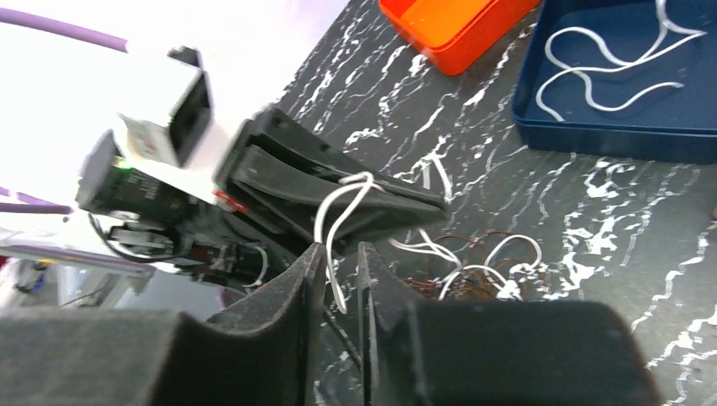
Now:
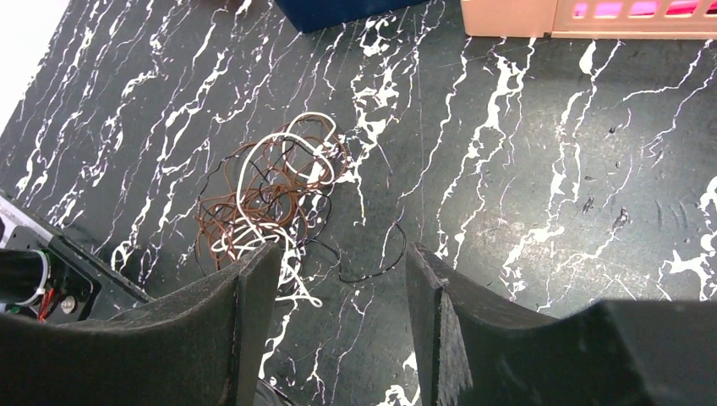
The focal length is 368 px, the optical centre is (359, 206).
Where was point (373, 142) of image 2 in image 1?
[574, 284]
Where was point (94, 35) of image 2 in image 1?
[332, 79]
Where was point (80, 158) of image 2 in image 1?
hidden
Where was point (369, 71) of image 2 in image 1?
[589, 213]
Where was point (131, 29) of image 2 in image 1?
[365, 84]
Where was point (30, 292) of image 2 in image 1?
[251, 280]
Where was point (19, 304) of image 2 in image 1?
[243, 286]
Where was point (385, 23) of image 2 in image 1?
[619, 169]
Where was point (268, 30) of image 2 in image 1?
[493, 131]
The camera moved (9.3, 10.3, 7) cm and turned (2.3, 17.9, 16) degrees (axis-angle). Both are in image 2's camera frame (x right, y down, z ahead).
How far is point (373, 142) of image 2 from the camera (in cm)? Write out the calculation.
In image 1: (574, 284)
Lens distortion: small
Corrected for the turn = (574, 284) rotated by (-2.3, -17.9, -16) degrees = (455, 249)
Disparity in y = 249 - 142 = 107 px
Pixels from centre = 249 - 206 = 43 px
Depth = (focal length * move down - pixels from centre * move ahead) / disparity = (368 * 10.3 - 43 * 7) / 107 = (3790.4 - 301) / 107 = 3489.4 / 107 = 32.6 cm
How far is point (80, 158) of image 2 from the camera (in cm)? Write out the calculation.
In image 1: hidden, so can't triangulate
Depth by eye ~ 48.4 cm
